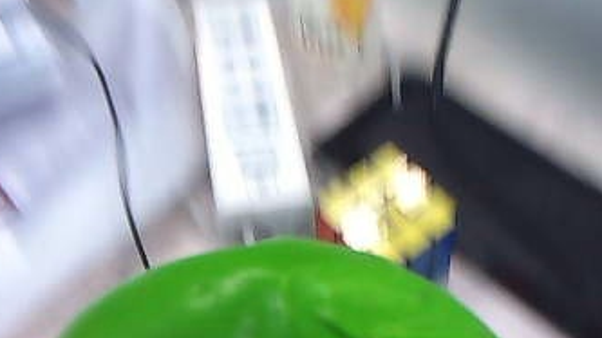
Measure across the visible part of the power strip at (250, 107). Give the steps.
Physical size ≈ 5.5 cm
Endpoints: (202, 115), (290, 102)
Apparent size = √((290 − 202)² + (115 − 102)²) = 89 px
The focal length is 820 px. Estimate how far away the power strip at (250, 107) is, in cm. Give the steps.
Depth = focal length × physical size ÷ apparent size = 820 × 5.5 ÷ 89 = 50.7 cm
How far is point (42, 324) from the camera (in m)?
0.462
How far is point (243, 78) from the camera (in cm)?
53.4
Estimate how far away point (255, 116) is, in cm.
51.1
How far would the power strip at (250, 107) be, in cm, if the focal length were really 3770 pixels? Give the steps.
Depth = focal length × physical size ÷ apparent size = 3770 × 5.5 ÷ 89 = 233.0 cm
